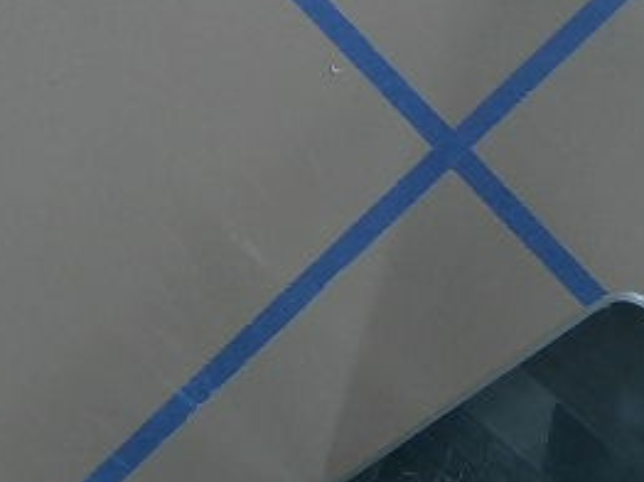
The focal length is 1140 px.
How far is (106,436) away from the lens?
0.442 m

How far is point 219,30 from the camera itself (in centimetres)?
43.7

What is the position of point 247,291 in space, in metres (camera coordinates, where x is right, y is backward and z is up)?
(-0.028, -0.438, -0.019)

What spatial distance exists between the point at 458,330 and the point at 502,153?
0.228ft

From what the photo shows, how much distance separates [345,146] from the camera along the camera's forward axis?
0.435m

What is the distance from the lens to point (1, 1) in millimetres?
443

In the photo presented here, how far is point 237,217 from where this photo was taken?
43.8cm

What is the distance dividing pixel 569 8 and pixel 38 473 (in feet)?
0.875

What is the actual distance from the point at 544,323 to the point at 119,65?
189mm

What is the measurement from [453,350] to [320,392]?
5.3cm

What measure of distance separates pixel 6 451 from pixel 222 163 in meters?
0.134

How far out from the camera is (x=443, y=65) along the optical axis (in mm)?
432

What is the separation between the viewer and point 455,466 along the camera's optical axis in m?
0.407

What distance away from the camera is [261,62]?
0.436m

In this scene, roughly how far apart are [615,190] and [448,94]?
7.4 centimetres

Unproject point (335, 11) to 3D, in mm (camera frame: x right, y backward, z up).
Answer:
(5, -434, 88)

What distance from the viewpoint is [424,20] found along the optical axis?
432 millimetres

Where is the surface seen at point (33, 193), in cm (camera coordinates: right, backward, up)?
(-10.8, -44.3, 1.8)
